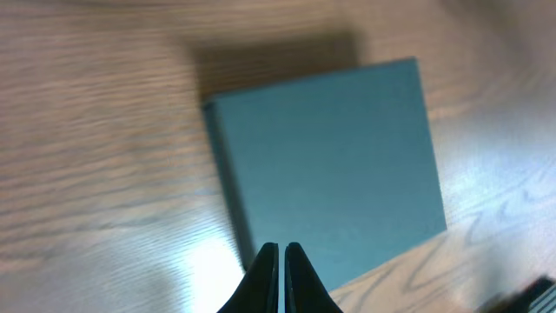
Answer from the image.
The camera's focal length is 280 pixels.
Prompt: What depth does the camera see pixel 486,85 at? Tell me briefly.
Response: The camera is separated from pixel 486,85 by 445 mm.

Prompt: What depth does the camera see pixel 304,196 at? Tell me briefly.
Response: The camera is separated from pixel 304,196 by 230 mm.

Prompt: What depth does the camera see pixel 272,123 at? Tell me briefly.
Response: The camera is separated from pixel 272,123 by 217 mm.

